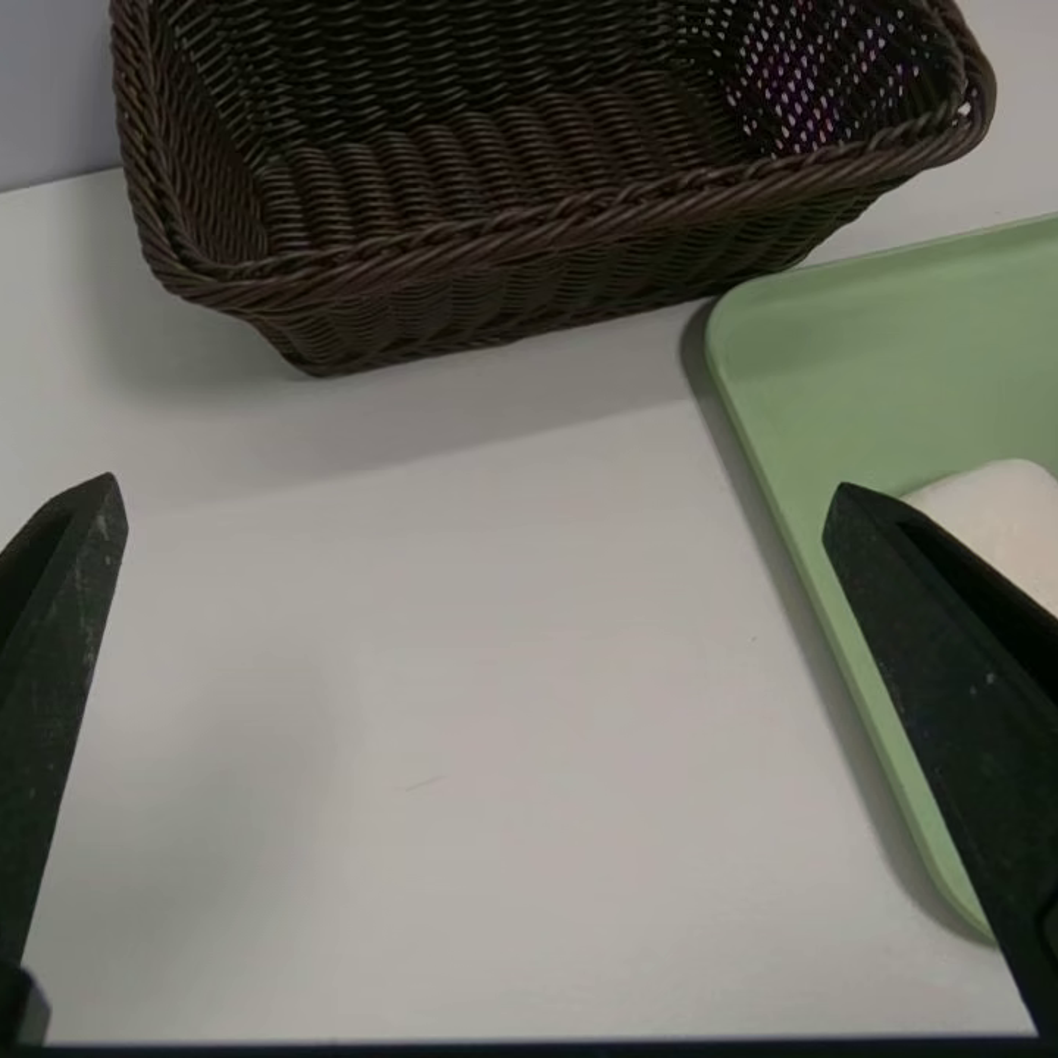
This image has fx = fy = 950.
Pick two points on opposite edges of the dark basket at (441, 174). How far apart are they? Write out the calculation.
Physical size: about 26.7 cm
Edges: (130, 187), (892, 187)
Apparent size = 892 - 130 = 762 px
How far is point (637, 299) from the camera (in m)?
0.40
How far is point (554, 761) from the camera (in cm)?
32.6
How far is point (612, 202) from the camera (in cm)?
31.3
